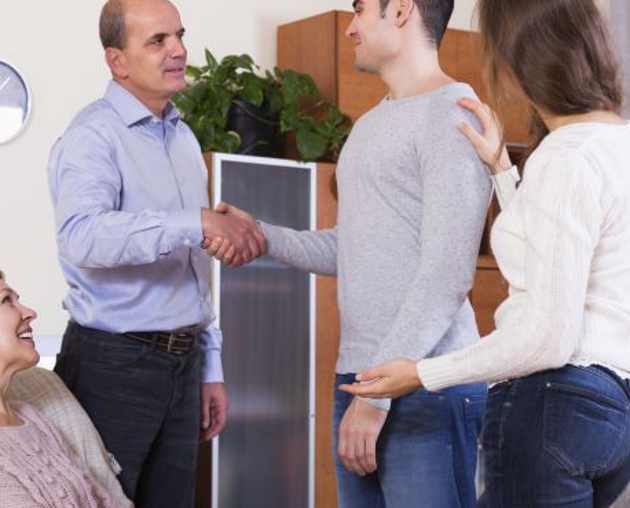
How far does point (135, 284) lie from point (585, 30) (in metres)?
1.20

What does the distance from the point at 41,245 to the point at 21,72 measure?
60cm

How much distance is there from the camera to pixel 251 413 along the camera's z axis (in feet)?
13.6

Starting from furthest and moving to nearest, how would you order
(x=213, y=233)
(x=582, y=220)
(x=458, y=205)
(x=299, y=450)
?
(x=299, y=450)
(x=213, y=233)
(x=458, y=205)
(x=582, y=220)

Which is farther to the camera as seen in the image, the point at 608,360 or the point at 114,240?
the point at 114,240

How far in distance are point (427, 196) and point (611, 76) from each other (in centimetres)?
43

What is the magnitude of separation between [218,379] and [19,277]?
1.47 meters

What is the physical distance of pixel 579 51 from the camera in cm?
170

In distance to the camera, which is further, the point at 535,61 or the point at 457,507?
the point at 457,507

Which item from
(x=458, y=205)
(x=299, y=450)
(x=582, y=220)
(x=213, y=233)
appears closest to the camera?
(x=582, y=220)

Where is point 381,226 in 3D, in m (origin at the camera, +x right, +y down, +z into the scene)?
(0.12, -0.05, 2.14)

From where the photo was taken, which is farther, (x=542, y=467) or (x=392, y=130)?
(x=392, y=130)

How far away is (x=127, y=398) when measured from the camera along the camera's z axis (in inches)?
99.5

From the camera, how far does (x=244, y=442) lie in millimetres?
4120

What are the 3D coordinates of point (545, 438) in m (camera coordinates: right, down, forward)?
(0.31, 0.25, 1.62)

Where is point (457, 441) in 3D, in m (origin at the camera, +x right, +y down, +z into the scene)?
(0.25, 0.33, 2.10)

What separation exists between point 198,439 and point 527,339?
50.8 inches

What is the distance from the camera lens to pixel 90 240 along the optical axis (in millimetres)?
2376

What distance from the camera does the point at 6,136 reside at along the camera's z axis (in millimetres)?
4056

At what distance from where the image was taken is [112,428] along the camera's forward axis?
8.30 feet

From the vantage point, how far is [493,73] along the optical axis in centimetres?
177

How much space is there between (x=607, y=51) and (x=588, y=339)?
413 mm

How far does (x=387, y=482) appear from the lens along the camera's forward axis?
213cm
